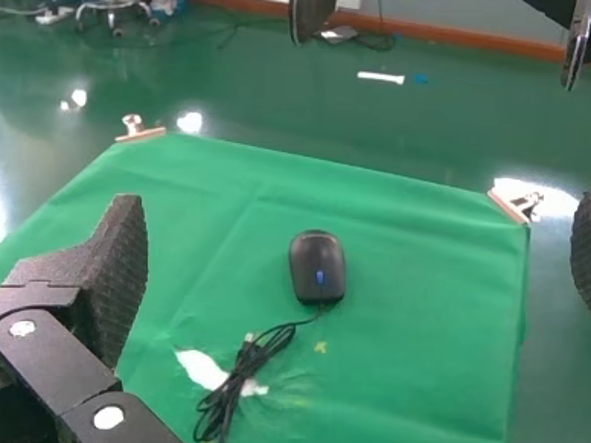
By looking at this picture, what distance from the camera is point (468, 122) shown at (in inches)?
94.05

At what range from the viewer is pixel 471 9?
2841 mm

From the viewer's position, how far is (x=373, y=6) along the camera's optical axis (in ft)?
9.85

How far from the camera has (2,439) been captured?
10.7 cm

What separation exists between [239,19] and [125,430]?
3231 mm

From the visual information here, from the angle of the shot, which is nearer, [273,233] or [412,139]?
[273,233]

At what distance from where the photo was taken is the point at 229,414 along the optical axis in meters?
0.59

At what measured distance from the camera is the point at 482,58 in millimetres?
2827

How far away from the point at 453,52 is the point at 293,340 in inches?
98.09

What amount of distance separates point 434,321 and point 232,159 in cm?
37.1

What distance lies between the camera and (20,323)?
109mm

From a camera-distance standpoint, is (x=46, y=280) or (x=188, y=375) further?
(x=188, y=375)

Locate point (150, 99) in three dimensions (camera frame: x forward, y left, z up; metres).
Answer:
(2.498, 0.546, 0.462)

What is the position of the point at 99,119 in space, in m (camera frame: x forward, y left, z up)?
(2.383, 0.699, 0.369)

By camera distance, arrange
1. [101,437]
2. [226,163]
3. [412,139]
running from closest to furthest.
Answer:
[101,437] → [226,163] → [412,139]

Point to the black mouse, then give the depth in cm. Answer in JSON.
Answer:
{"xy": [316, 264], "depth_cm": 69.3}

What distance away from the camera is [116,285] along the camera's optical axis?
0.448 ft

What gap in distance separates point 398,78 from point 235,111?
2.320 ft
